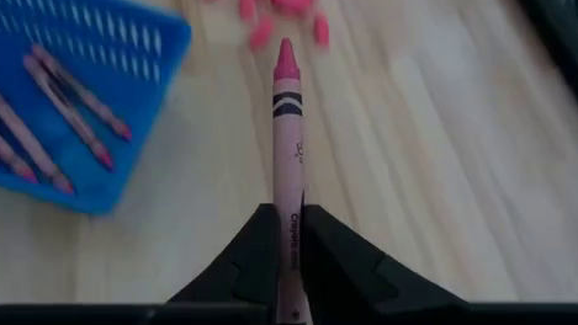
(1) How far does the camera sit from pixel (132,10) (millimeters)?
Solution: The depth is 204mm.
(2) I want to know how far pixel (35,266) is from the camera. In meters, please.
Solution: Maybe 0.195m.
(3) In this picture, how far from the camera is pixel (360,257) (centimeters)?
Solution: Roughly 7.5cm.
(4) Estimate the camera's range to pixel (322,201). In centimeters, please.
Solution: Estimated at 25.3cm.
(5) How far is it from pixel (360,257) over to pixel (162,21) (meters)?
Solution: Looks like 0.180m.
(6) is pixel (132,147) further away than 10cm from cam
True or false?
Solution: true
